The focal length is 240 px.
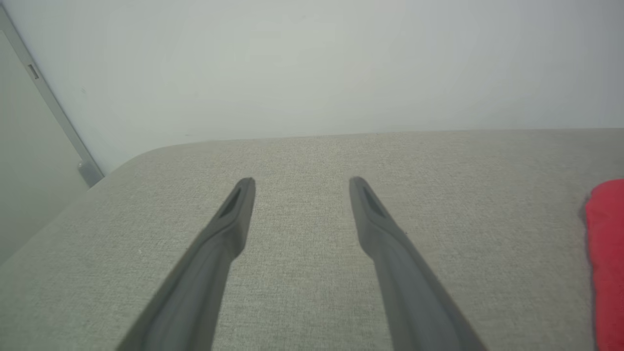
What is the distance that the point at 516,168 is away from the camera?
28.4 centimetres

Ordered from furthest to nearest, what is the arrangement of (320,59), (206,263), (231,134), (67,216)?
(231,134) → (320,59) → (67,216) → (206,263)

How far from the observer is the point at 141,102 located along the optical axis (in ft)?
1.990

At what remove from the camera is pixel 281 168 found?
32.9 cm

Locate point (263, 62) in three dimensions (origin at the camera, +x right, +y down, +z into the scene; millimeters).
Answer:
(-107, -241, 536)

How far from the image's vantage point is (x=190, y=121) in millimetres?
629

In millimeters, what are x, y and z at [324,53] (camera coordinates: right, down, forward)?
(32, -253, 517)

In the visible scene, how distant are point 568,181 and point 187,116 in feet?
2.403

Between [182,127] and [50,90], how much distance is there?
0.361 m

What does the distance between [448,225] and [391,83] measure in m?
0.413

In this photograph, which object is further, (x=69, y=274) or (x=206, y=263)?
(x=69, y=274)

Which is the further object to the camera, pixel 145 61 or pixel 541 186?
pixel 145 61

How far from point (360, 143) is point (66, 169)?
0.817 metres

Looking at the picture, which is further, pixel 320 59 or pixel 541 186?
pixel 320 59

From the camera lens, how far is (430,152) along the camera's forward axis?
33.4cm

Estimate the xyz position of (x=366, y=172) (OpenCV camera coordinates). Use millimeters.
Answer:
(71, 4, 301)

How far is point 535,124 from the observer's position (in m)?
0.570

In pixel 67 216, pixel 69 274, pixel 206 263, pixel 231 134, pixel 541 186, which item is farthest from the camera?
pixel 231 134

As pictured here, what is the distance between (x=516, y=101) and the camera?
545 mm

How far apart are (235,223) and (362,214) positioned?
4.4cm

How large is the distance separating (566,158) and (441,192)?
20.3 cm

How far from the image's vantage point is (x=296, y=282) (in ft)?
0.619

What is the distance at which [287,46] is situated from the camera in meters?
0.513
